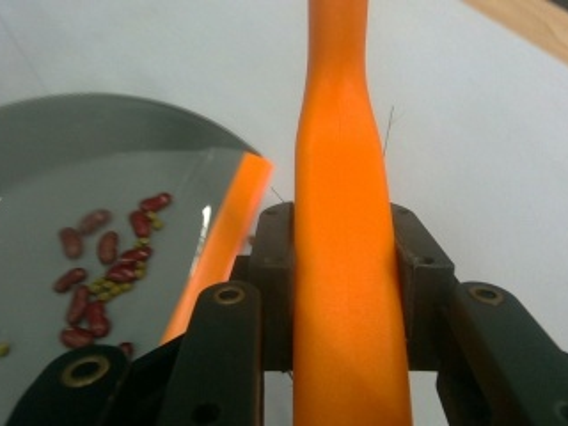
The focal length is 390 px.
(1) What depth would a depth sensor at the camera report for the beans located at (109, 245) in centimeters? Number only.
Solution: 19.1
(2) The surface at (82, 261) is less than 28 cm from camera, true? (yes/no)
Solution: Yes.
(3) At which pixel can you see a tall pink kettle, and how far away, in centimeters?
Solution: No tall pink kettle in view.
